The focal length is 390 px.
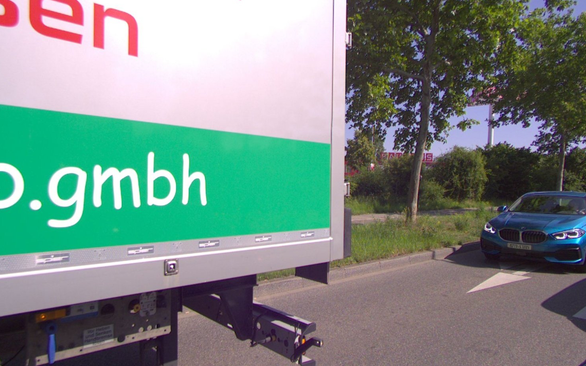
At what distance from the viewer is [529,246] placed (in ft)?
25.4

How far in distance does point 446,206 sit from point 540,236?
62.6ft

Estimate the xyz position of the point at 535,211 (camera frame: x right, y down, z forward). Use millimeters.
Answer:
(4903, 566, 8496)

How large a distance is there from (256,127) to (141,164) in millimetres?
522

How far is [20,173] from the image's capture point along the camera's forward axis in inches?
45.1

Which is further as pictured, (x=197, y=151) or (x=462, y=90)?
(x=462, y=90)

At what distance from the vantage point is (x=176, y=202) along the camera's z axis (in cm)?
191

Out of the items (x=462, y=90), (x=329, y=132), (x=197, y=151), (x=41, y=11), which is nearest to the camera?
(x=41, y=11)

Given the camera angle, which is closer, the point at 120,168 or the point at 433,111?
the point at 120,168

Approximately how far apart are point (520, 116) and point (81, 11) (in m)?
26.7

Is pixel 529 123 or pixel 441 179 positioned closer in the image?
pixel 529 123

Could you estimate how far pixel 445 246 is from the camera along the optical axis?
30.6 ft

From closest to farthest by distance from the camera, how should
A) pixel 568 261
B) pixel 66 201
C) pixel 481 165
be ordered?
1. pixel 66 201
2. pixel 568 261
3. pixel 481 165

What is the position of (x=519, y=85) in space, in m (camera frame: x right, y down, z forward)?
(11.76, -4.92, 21.84)

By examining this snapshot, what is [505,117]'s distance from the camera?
22.8 m

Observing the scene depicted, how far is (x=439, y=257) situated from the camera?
8624 millimetres

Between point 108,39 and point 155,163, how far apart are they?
446 mm

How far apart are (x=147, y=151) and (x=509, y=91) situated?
78.3 feet

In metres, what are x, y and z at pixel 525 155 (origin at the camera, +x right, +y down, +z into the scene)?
(20.02, -2.27, 36.07)

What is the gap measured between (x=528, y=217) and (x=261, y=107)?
7931mm

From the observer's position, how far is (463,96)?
12.8 m

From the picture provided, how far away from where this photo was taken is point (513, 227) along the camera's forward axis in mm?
8028

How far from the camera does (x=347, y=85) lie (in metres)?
2.43
